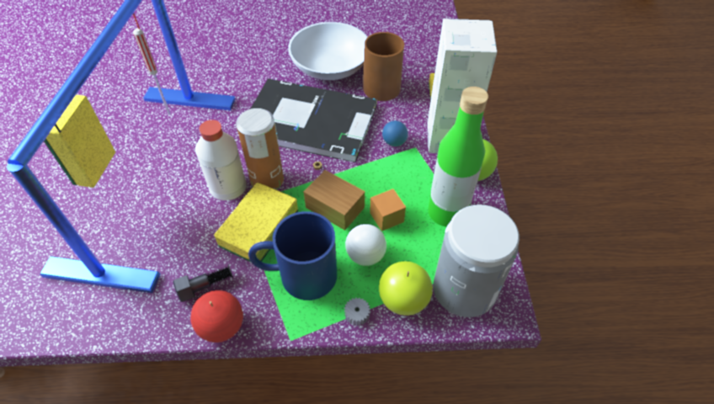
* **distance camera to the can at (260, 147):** 74.4 centimetres
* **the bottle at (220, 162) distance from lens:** 75.1 centimetres
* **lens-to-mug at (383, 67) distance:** 89.6 centimetres
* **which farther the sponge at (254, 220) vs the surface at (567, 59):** The surface at (567, 59)
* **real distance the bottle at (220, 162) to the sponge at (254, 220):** 9.6 centimetres
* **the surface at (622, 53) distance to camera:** 241.8 centimetres
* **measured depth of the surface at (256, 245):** 67.3 centimetres
